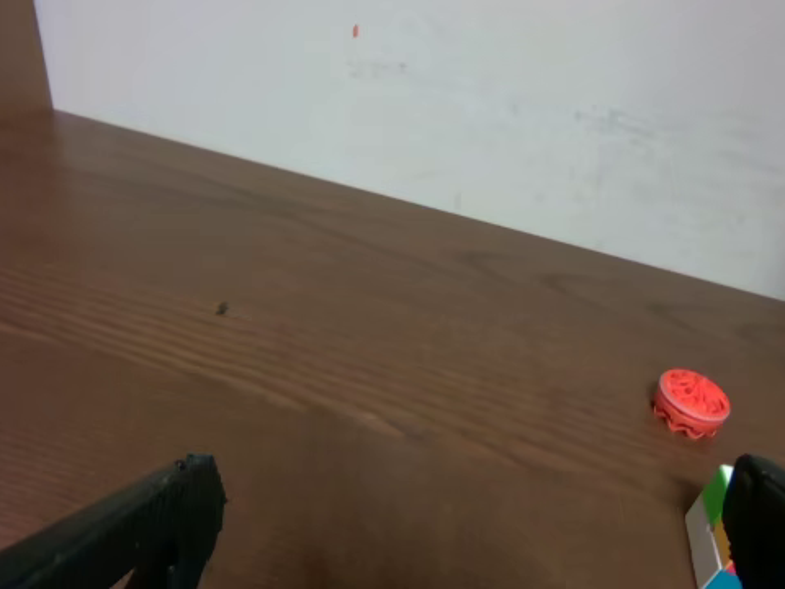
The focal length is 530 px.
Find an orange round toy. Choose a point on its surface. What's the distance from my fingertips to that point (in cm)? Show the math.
Where the fingertips would meet: pixel (460, 484), depth ≈ 9.5 cm
Orange round toy: pixel (692, 403), depth ≈ 37.7 cm
Forward = object depth - fingertip depth = 37.7 - 9.5 = 28.2 cm
Right of the fingertips ≈ 16.2 cm
Down from the fingertips ≈ 4.3 cm
Distance = sqrt(forward^2 + right^2 + down^2) = sqrt(28.2^2 + 16.2^2 + 4.3^2) = 32.8 cm
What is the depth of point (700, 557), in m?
0.285
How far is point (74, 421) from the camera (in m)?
0.283
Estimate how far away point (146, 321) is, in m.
0.359
